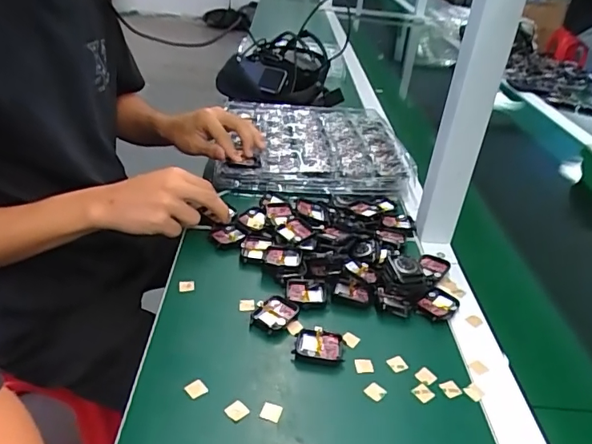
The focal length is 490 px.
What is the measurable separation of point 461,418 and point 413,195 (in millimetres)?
376

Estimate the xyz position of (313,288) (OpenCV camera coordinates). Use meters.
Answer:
(0.019, 0.073, 0.533)

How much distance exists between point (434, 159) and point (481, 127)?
0.064 metres

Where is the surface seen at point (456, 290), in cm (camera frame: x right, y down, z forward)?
(18.3, 7.8, 56.1)

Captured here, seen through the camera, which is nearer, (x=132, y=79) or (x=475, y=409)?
(x=475, y=409)

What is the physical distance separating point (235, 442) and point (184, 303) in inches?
6.78

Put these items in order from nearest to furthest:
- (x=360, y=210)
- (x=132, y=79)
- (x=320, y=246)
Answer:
1. (x=320, y=246)
2. (x=360, y=210)
3. (x=132, y=79)

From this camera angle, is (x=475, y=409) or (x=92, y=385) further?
(x=92, y=385)

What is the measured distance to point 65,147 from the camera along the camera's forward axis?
2.057 feet

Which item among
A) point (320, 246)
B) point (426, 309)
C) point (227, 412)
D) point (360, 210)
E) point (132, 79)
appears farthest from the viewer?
point (132, 79)

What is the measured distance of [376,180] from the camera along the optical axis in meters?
0.724

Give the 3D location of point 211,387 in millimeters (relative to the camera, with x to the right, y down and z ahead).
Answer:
(-72, 142, 423)

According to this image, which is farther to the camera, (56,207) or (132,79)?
(132,79)

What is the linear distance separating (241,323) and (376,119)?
1.707 feet

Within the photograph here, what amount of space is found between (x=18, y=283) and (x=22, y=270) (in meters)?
0.020

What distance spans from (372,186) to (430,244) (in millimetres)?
139

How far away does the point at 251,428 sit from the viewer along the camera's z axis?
1.295 feet

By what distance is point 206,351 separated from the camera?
46.1 cm

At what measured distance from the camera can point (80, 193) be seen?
56.8cm

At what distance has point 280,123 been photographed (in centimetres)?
86.4

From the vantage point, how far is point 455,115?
54.4cm

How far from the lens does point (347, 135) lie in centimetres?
85.0

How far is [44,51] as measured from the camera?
56.5cm
